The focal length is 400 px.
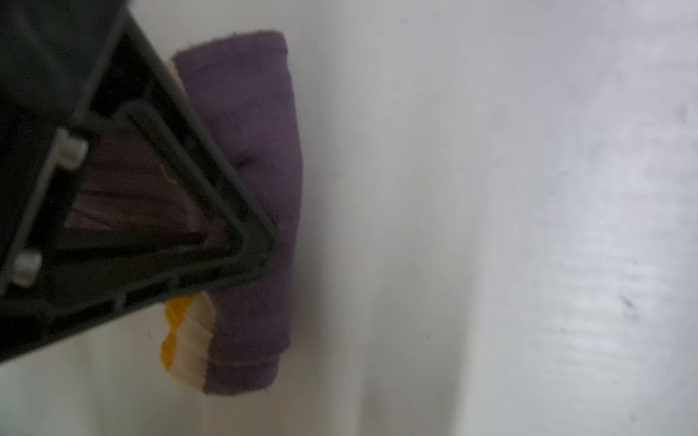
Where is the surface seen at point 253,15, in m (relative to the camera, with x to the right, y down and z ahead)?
(-0.032, -0.061, 0.127)

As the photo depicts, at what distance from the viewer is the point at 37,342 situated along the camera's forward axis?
0.194 ft

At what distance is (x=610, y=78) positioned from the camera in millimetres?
111

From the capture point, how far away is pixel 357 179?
12.8 centimetres

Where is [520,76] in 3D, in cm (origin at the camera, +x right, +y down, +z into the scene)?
(4.3, -3.4, 11.5)

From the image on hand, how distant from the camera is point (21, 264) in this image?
0.054 metres

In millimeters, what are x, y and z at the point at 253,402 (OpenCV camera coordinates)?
(-39, 70, 151)

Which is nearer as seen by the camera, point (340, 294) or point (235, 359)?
point (235, 359)

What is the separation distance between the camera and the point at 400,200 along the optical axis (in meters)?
0.126

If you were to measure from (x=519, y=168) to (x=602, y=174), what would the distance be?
1.8 centimetres

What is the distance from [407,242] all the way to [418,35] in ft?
0.181

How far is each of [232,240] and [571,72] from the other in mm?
95

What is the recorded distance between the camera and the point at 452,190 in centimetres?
12.3

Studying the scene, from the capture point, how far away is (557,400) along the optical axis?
0.409 feet

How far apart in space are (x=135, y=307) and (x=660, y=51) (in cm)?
13.2

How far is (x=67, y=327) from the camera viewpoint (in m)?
0.065

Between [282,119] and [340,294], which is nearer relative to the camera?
[282,119]

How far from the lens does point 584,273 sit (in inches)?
4.66

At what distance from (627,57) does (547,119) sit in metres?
0.019

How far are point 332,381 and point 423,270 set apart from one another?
0.167 feet
